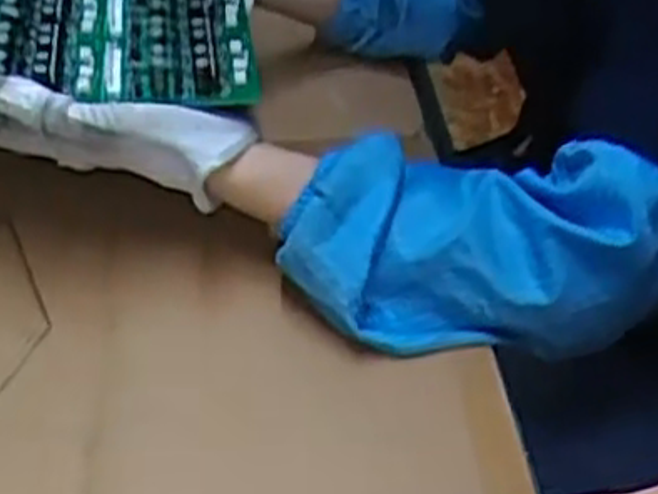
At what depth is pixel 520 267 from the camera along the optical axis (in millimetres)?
585

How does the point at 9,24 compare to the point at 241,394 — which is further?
the point at 9,24

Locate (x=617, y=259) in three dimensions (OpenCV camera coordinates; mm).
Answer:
(142, 6, 568)

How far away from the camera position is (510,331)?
1.959 feet

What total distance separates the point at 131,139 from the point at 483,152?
0.437 meters

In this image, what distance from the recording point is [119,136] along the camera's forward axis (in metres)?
0.594

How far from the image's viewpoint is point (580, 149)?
587mm

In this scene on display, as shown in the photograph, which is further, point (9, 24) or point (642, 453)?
point (642, 453)

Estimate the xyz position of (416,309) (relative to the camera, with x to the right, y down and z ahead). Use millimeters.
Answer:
(46, 33, 599)

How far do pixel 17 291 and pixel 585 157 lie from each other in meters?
0.320

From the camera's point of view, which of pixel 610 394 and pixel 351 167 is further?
pixel 610 394

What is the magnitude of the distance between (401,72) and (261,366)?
39.3cm

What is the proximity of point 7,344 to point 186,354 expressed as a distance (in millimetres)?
96

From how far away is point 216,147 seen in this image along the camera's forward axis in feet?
1.989

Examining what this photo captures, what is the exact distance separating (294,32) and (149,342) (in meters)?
0.384

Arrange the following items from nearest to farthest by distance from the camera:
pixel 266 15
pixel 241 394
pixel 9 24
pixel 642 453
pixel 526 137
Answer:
pixel 241 394 < pixel 9 24 < pixel 642 453 < pixel 266 15 < pixel 526 137

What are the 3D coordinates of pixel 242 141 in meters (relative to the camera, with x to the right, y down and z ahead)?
(-0.048, -0.059, 0.614)

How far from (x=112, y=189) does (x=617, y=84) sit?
0.933 ft

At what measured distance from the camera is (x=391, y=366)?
0.589 m

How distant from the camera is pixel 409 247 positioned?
0.588m

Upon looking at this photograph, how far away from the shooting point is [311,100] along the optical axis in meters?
0.880

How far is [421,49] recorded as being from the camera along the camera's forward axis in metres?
0.893

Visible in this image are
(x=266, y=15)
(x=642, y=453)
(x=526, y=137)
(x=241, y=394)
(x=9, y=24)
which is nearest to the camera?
(x=241, y=394)
